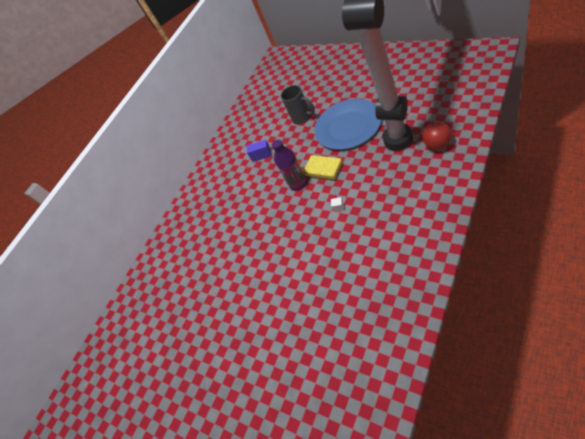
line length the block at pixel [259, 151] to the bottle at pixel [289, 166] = 0.2 m
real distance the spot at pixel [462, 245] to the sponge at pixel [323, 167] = 0.5 m
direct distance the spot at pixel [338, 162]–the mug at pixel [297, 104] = 0.3 m
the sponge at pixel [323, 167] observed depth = 1.2 m
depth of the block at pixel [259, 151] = 1.4 m
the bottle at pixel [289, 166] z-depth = 1.2 m
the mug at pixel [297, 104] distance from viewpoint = 1.4 m
